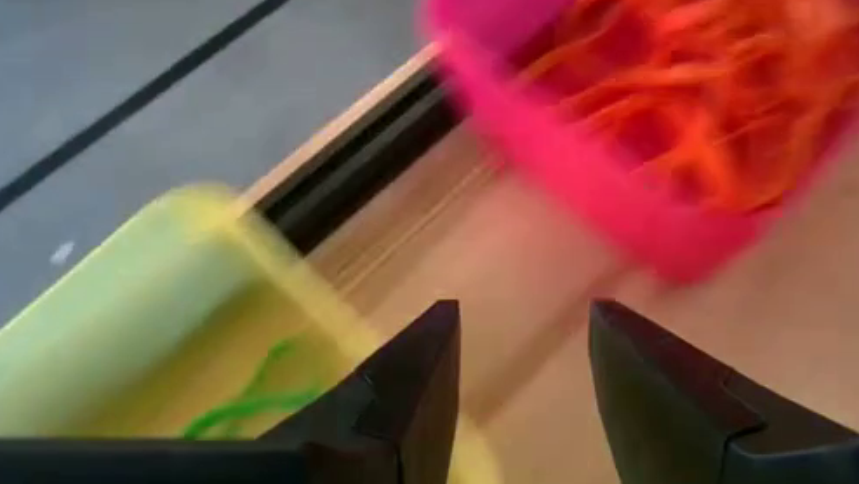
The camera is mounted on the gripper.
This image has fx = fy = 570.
Robot, is the yellow basket at (129, 321) under 20 centimetres from your finger tips?
=> yes
